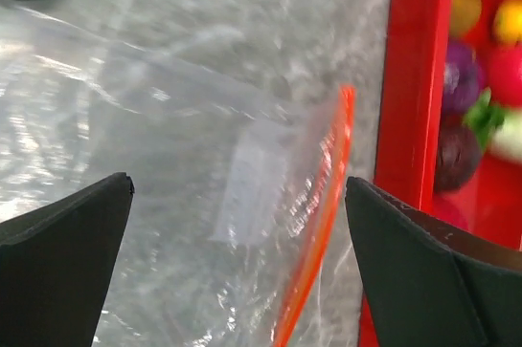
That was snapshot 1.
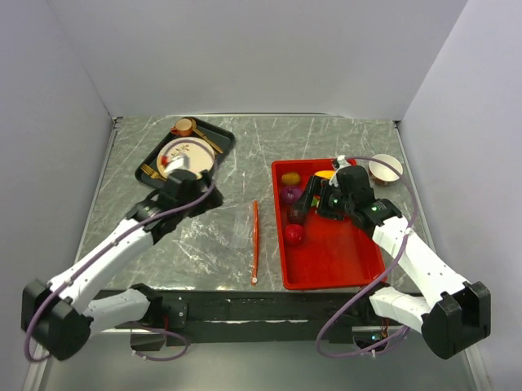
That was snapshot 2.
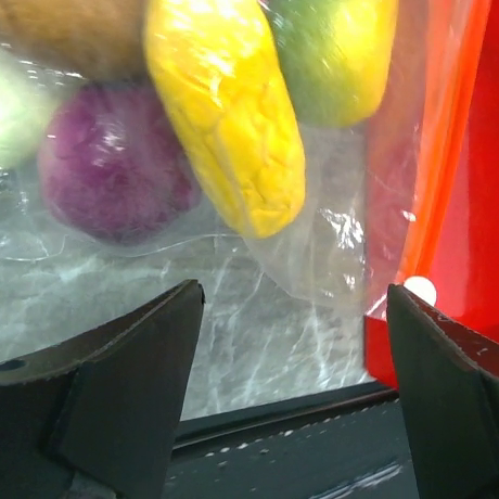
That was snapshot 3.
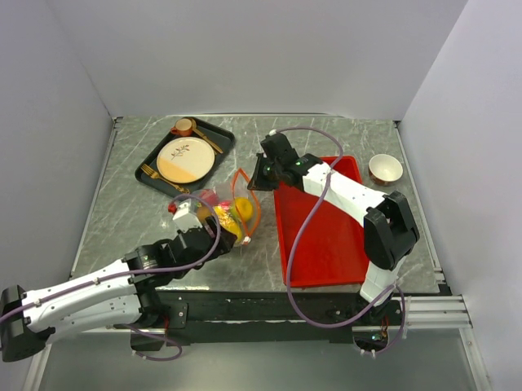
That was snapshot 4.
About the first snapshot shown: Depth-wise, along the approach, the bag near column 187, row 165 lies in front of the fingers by 9.4 centimetres.
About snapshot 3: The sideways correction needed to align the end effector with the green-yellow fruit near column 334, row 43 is 1.3 centimetres right.
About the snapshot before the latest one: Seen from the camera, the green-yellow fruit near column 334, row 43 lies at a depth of 15.0 centimetres.
